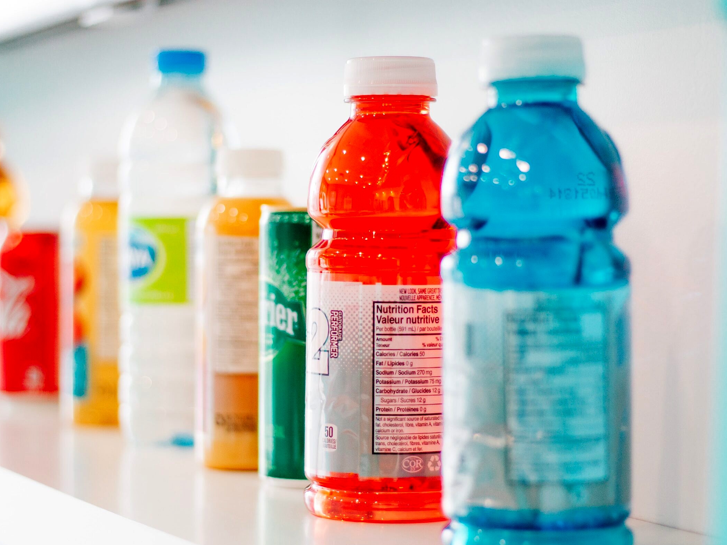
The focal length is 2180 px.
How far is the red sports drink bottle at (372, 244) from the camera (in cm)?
97.3
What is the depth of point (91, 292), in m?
1.256
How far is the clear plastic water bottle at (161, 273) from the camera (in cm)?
119.1
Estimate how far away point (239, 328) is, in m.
1.106
